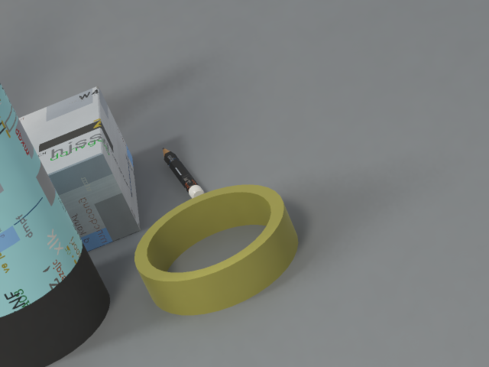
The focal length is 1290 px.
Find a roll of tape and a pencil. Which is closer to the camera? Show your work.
Roll of tape: pixel (228, 274), depth: about 69.9 cm
Pencil: pixel (182, 173), depth: about 84.7 cm
Comparison: 69.9 < 84.7
Closer to the camera: roll of tape
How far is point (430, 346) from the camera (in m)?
0.62
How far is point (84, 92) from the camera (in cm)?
88.5
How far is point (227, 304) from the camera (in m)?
0.71
